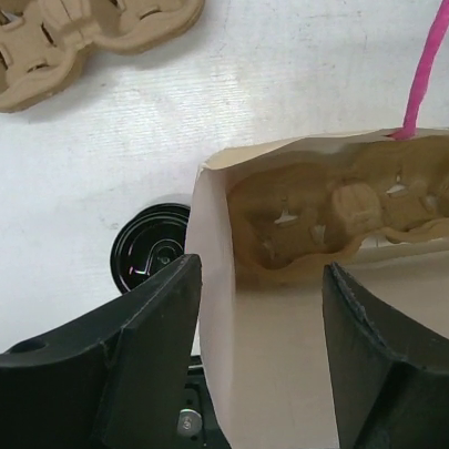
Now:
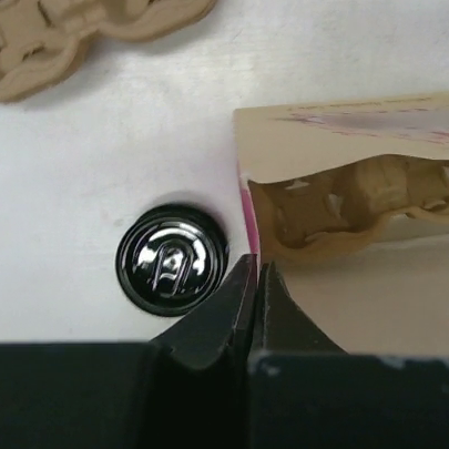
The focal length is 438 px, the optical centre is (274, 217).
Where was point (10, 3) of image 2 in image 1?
[17, 26]
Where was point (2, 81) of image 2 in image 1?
[7, 91]
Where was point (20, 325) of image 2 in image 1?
[20, 329]
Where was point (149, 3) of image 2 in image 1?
[139, 20]
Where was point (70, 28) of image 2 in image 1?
[68, 42]
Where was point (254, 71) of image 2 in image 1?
[238, 80]
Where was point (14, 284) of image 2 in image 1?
[16, 288]
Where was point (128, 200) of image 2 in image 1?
[123, 203]
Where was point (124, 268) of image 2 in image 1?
[119, 270]
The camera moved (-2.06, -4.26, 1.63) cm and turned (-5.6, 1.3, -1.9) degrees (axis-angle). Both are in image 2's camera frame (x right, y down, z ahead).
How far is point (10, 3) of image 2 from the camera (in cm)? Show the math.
In image 1: (17, 26)
Lens distortion: too large to triangulate
Estimated depth ≈ 32.6 cm
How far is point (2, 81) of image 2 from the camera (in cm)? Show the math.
In image 1: (7, 91)
Lens distortion: small
With the camera's turn undone = (7, 91) rotated by (5.6, -1.3, 1.9) degrees = (-11, 31)
Disparity in y = 31 − 81 = -50 px
Pixels from centre = 31 − 217 = -186 px
Depth = (focal length × move down − pixels from centre × move ahead) ÷ disparity = (438 × (-4.26) − (-186) × 1.63) ÷ (-50) = (-1865.88 − (-303.18)) ÷ (-50) = -1562.7 ÷ (-50) = 31.3 cm
